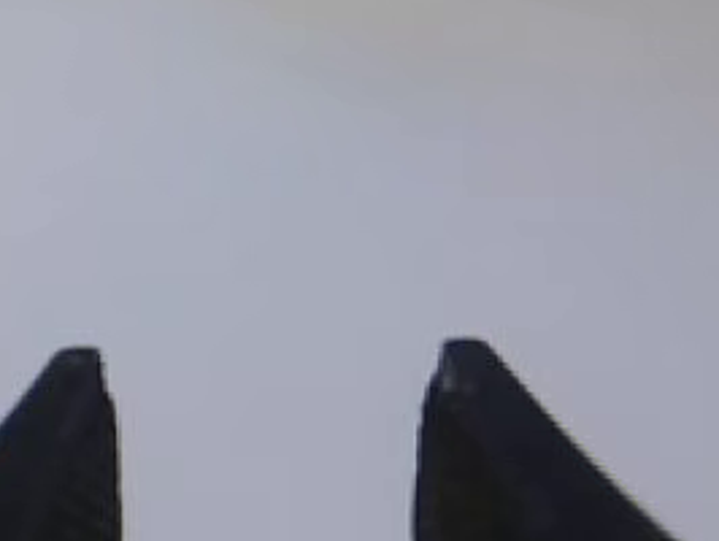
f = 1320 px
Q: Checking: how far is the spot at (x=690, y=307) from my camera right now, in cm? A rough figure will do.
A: 43 cm
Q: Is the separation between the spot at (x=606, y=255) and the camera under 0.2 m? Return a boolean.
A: false
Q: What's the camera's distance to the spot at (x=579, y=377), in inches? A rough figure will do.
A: 16 in
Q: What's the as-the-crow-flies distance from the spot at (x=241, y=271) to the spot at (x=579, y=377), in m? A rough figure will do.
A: 0.11 m
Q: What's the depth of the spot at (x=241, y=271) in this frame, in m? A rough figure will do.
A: 0.41 m
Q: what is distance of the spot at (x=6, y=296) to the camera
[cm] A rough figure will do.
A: 40 cm
